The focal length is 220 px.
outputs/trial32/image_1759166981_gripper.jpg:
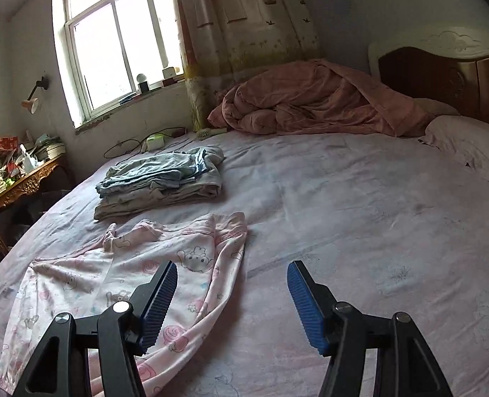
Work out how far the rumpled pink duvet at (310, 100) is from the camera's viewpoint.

Estimated at 83.0 cm.

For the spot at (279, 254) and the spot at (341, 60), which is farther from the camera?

It's the spot at (341, 60).

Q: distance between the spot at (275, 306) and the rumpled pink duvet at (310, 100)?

approx 85.7 cm

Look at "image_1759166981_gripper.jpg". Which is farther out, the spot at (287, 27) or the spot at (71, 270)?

That's the spot at (287, 27).

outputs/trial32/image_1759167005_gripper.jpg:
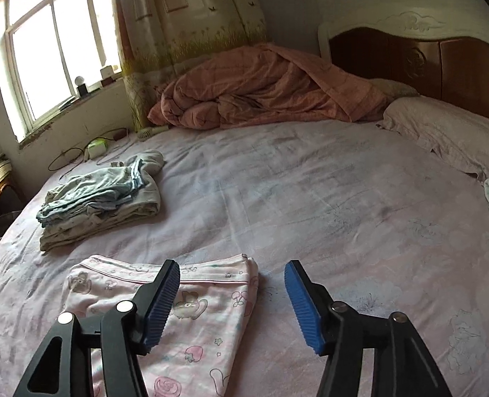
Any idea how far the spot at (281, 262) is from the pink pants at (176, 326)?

Best guess: 14.8 cm.

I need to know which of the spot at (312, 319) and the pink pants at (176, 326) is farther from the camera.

It would be the pink pants at (176, 326).

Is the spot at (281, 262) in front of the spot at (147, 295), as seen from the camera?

no

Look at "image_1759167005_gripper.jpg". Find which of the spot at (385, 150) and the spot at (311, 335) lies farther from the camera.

I think the spot at (385, 150).

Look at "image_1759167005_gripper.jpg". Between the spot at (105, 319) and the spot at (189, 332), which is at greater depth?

The spot at (189, 332), I'd say.

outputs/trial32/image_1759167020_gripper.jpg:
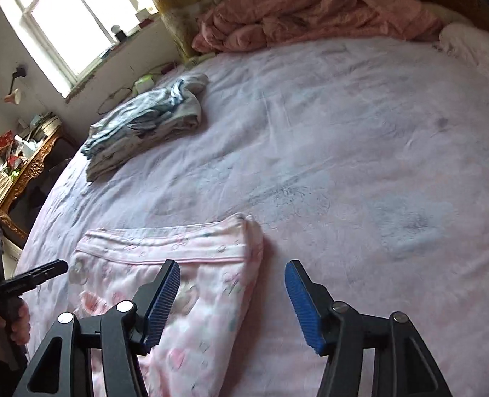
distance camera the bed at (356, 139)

That's 21.8 cm.

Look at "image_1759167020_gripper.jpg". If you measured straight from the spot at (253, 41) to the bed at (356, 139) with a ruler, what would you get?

approx 64.2 cm

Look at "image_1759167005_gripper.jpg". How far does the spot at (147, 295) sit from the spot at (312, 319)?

6.8 cm

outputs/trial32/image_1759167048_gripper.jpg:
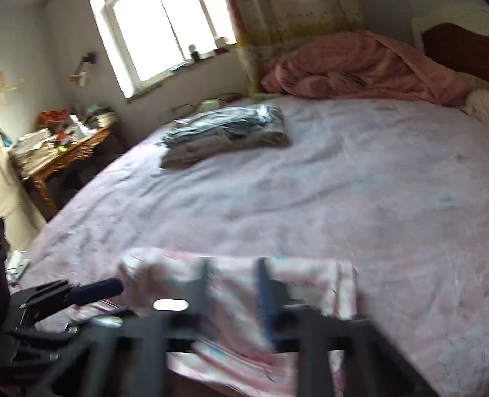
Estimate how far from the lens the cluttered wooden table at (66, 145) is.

108.3 cm.

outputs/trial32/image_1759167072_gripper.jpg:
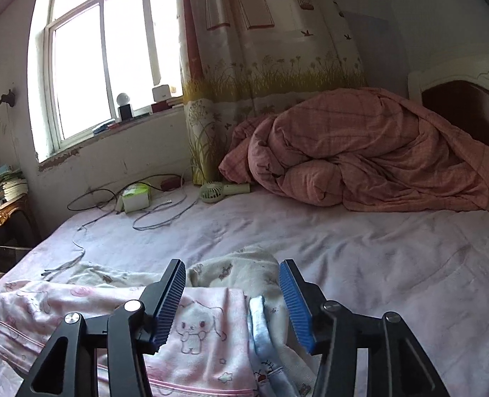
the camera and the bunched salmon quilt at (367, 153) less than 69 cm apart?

yes

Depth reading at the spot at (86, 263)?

28.3 cm or so.

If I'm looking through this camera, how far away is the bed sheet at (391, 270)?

The bed sheet at (391, 270) sits about 26.4 cm away.

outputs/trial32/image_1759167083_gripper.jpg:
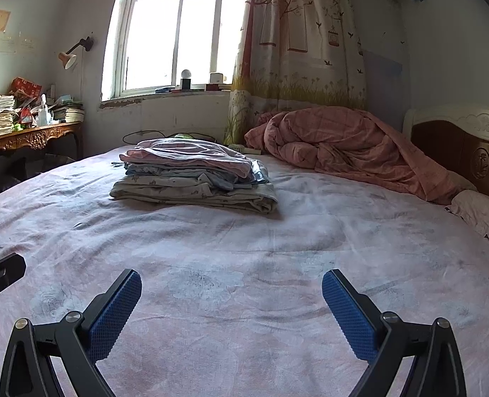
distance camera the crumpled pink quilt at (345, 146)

85.4 cm.

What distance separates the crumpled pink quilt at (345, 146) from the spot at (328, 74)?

I'd say 57.0 cm.

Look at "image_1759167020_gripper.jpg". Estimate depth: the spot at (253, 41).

It's roughly 62.5 cm from the lens.

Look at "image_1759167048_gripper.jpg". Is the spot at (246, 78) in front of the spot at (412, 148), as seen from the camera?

no

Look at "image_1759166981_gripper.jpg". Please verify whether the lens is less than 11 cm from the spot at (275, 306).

no

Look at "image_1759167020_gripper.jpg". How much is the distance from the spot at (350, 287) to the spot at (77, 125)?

I'd say 184.3 cm.

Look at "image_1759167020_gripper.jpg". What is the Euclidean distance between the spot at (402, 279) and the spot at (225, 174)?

Looks like 22.3 cm.

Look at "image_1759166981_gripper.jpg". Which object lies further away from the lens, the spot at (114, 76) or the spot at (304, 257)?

I'd go with the spot at (114, 76).

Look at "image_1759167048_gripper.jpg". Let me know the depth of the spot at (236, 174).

42.8 cm, roughly.

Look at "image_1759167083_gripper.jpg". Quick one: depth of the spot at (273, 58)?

Maybe 105.4 cm.

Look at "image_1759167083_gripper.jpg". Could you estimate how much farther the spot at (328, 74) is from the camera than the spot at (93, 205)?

Roughly 71.0 cm.

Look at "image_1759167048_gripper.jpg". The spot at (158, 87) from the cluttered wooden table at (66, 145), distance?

roughly 78.6 cm

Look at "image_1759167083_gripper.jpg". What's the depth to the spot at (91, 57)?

About 105.9 cm from the camera.

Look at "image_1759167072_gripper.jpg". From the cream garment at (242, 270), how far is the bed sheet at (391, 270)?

Around 22.9 cm, point to point.

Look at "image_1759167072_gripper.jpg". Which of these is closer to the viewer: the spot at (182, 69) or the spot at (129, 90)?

The spot at (182, 69) is nearer.

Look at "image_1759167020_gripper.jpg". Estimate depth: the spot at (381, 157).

Looks like 18.7 cm.

